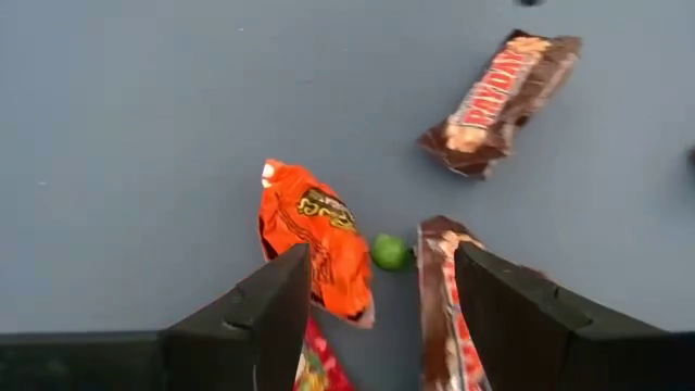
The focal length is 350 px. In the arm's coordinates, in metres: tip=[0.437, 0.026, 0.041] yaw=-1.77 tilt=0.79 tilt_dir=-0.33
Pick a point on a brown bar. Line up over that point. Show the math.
Brown bar: at (441, 304)
Where the gripper would land: (373, 269)
Offset right in the image ≈ 0.022 m
Offset up in the image ≈ -0.013 m
Image right, in the arm's axes = (cos(yaw), sin(yaw)) = (cos(-1.77), sin(-1.77)) = (-0.198, -0.980)
Image up, in the arm's axes = (-sin(yaw), cos(yaw)) = (0.980, -0.198)
Move = offset right × image right + offset up × image up = 0.022 × (-0.198, -0.980) + (-0.013) × (0.980, -0.198) = (-0.017, -0.019) m
Goal = tip + move = (0.437, 0.026) + (-0.017, -0.019) = (0.420, 0.007) m
Length of the move = √((-0.017)² + (-0.019)²) = 0.025 m
Lined up to begin with (within 0.02 m)? 0.025 ≥ 0.02, so no
